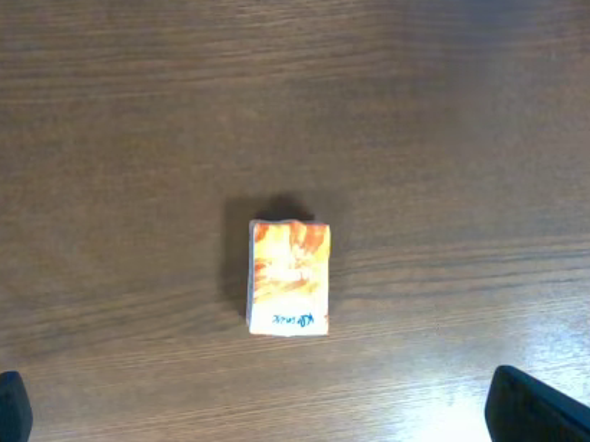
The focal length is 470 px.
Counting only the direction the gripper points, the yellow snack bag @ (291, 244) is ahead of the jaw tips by 7.9in.
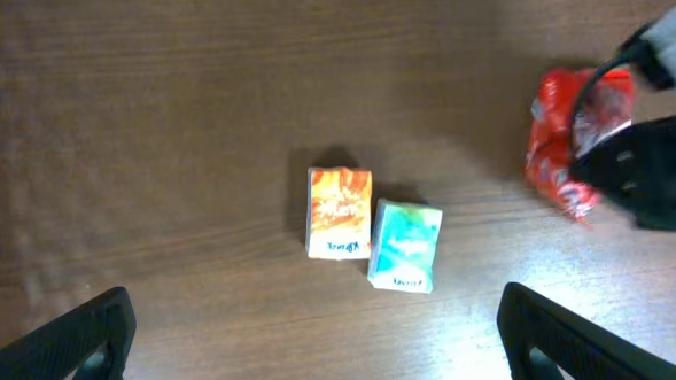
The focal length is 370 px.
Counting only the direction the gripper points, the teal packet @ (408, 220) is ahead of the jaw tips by 7.6in.
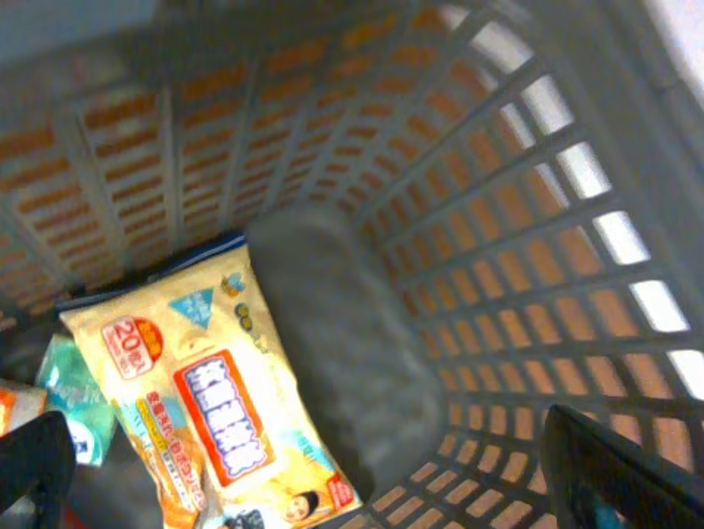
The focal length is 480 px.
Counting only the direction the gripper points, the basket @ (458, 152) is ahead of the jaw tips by 8.1in.
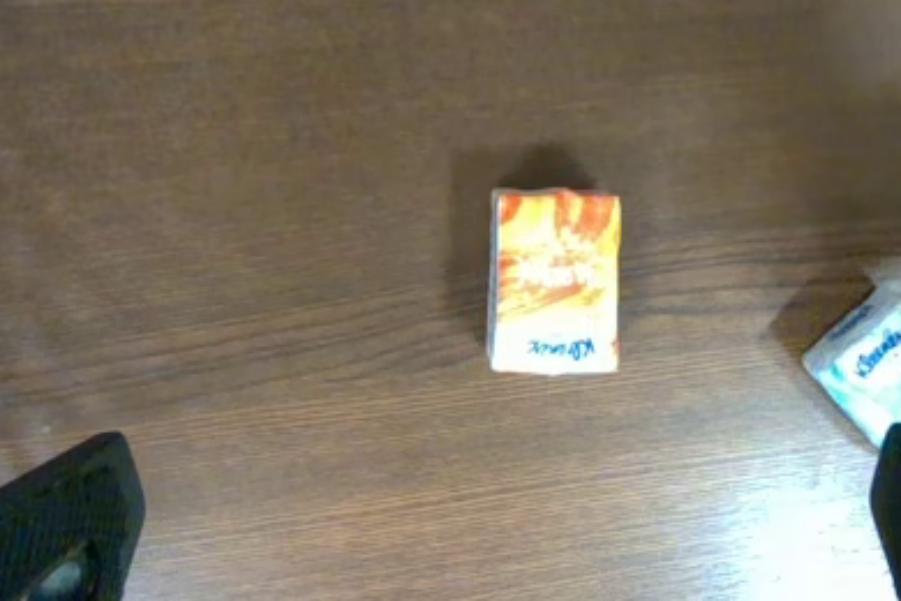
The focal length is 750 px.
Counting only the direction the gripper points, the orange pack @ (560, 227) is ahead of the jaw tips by 7.9in.
